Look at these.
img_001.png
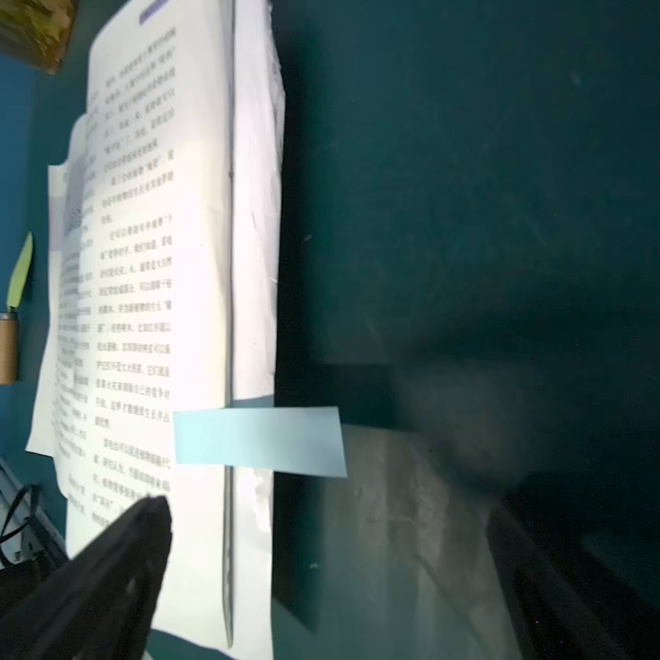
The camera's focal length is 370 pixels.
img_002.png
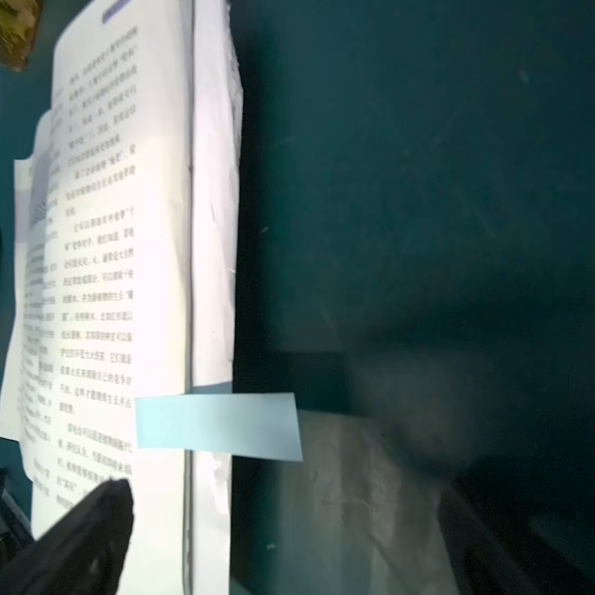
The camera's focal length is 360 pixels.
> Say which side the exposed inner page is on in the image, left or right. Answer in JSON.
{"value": "left"}
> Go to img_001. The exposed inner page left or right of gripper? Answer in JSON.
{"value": "left"}
